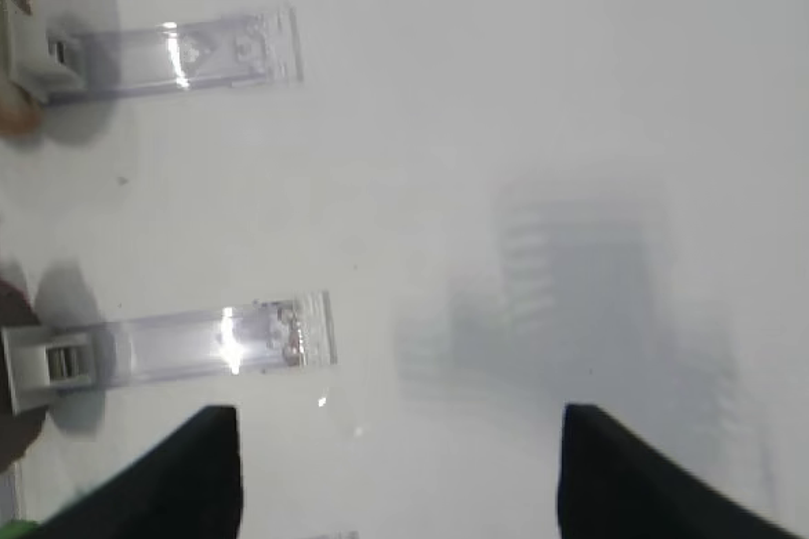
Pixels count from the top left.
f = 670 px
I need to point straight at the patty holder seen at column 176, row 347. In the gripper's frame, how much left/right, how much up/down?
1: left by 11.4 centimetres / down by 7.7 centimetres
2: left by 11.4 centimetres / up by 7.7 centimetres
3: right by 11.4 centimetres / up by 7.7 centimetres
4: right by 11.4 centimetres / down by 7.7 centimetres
1
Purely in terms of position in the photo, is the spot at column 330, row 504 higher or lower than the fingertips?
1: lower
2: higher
1
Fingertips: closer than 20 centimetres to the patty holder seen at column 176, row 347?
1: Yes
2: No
2
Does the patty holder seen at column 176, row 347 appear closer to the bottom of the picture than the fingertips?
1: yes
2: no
2
